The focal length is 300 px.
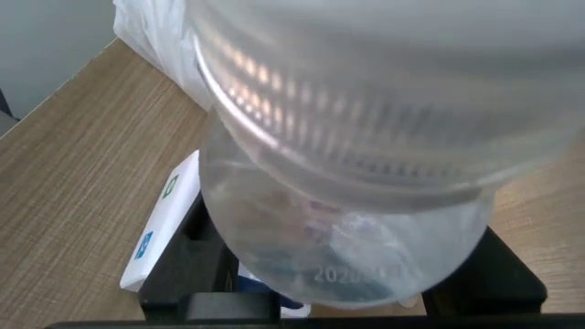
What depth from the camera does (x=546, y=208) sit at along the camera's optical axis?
0.350 metres

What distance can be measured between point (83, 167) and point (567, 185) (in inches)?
19.01

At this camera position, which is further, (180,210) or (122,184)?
(122,184)

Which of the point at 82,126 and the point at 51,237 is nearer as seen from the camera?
the point at 51,237

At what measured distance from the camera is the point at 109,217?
0.211 m

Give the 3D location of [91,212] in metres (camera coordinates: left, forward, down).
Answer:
(0.138, 0.206, 0.033)

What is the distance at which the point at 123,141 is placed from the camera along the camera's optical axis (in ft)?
0.787

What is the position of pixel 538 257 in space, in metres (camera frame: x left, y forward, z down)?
(-0.283, 0.338, 0.106)

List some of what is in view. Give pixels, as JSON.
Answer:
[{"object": "bottle", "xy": [366, 155]}, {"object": "scanner", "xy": [169, 228]}]

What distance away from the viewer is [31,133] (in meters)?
0.205

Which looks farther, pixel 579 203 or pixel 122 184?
pixel 579 203

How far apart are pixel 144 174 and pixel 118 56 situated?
116 mm

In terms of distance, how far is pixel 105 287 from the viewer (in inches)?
7.61

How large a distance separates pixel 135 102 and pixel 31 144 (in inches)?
3.21

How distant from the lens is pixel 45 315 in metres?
0.172

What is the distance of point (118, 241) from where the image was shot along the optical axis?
208 millimetres

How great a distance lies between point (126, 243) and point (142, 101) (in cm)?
12.5

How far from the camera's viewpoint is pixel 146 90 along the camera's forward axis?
0.888ft
